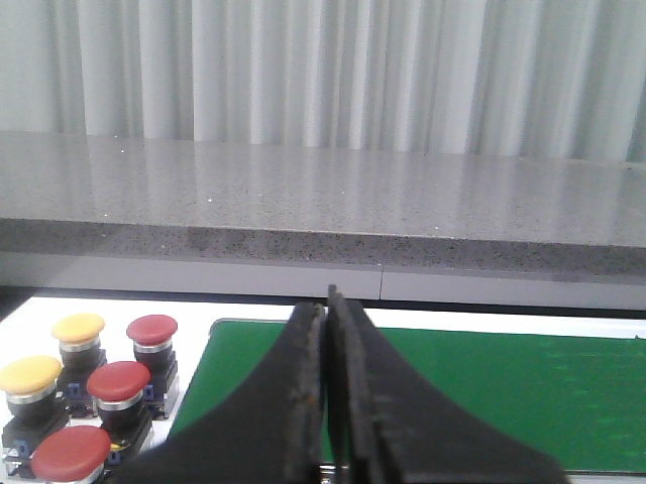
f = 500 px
In the end effector frame, the vertical misalignment between the approach axis and the red button at pixel (x=68, y=456) is 14 cm down.
Along its own axes, the gripper should go toward the yellow button at pixel (x=27, y=375) by 20 cm to the left and 14 cm down.
Looking down the gripper's axis, the fingertips are behind the yellow button at pixel (x=27, y=375) by 18 cm.
To be level with the red button at pixel (x=68, y=456), the gripper must still advance 11 cm.
To bring the tool in line with the red button at pixel (x=68, y=456), nudge it left.
